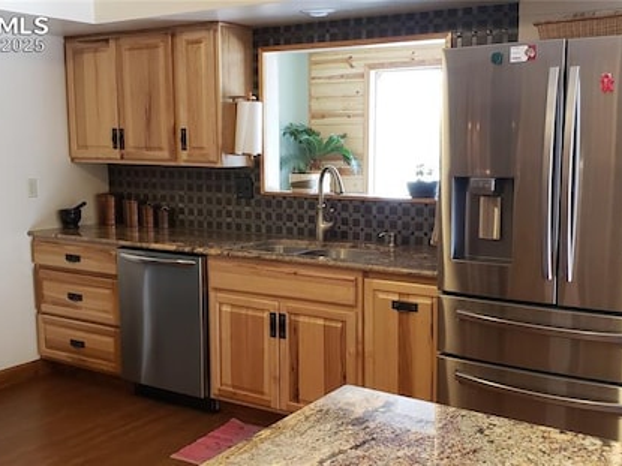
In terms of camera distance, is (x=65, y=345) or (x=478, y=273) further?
(x=65, y=345)

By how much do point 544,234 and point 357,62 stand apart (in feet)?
10.0

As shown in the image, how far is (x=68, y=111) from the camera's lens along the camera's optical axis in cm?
428

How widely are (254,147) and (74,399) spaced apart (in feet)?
5.43

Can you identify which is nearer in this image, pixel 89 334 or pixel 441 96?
pixel 441 96

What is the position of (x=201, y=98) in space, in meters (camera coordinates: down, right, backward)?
(-0.70, -0.57, -3.70)

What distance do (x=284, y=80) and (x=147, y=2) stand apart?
1418 millimetres

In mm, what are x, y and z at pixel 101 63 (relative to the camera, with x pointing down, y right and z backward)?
(-964, -1193, -4073)

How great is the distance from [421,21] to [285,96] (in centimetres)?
158

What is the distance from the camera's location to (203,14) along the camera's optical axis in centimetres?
340

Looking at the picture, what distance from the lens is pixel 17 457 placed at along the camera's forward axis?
3112 millimetres

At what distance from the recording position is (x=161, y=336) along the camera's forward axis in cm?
360

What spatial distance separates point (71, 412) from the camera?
3.63 metres

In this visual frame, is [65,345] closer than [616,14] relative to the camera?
No

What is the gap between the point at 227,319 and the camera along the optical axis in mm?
3404

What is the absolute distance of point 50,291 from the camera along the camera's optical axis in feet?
13.5

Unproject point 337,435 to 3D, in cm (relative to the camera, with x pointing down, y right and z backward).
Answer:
(36, 5, -125)

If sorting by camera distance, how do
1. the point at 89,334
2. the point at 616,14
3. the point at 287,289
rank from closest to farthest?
1. the point at 616,14
2. the point at 287,289
3. the point at 89,334

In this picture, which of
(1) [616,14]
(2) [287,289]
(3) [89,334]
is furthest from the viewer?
(3) [89,334]

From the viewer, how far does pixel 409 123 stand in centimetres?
501

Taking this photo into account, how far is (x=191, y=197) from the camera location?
4.25 meters

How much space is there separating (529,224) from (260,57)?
1.99 meters

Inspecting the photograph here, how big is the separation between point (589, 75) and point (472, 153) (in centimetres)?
46
